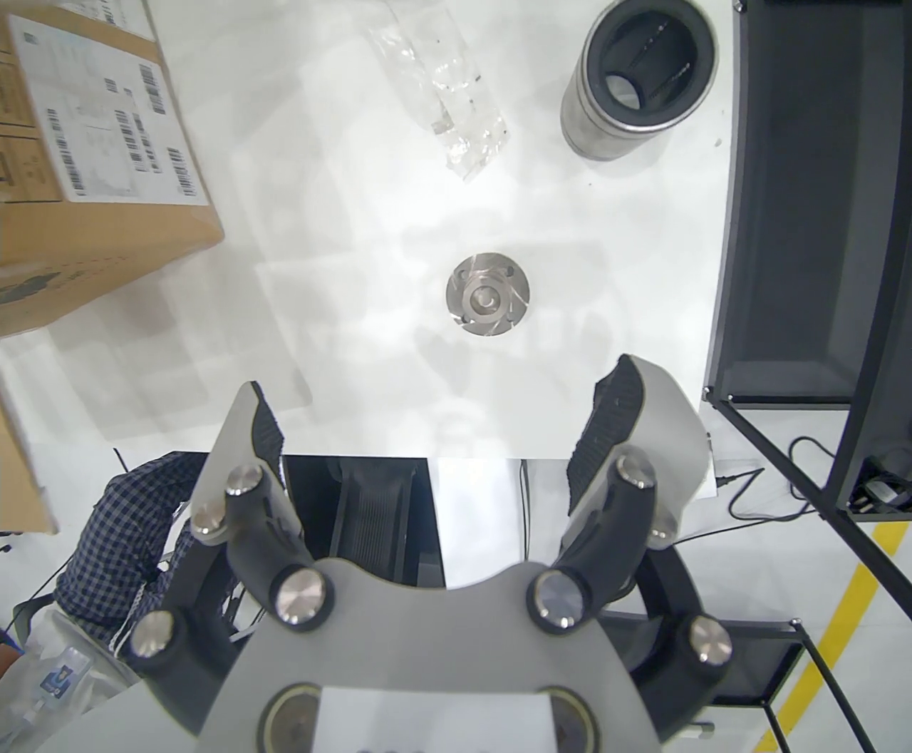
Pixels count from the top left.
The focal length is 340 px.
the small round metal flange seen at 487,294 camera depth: 23.4 centimetres
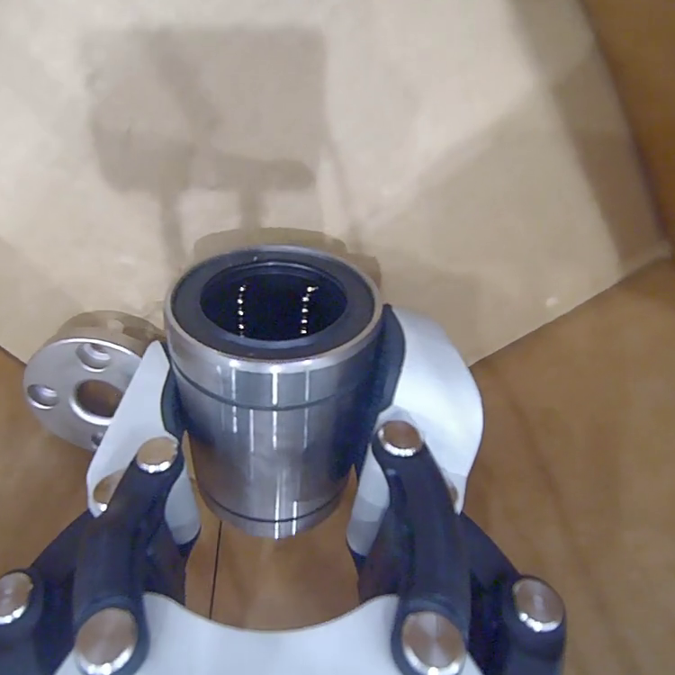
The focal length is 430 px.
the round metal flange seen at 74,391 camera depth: 15.5 centimetres
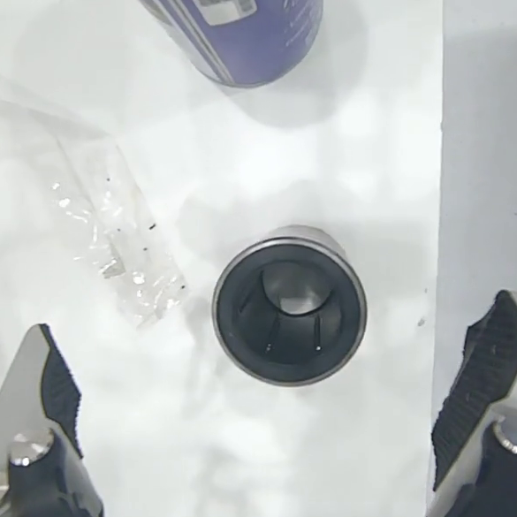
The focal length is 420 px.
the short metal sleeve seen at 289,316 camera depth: 15.1 centimetres
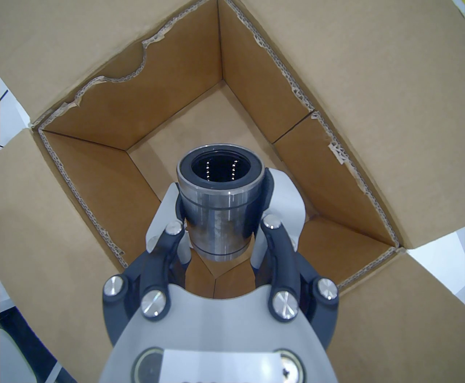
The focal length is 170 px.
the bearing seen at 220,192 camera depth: 8.6 centimetres
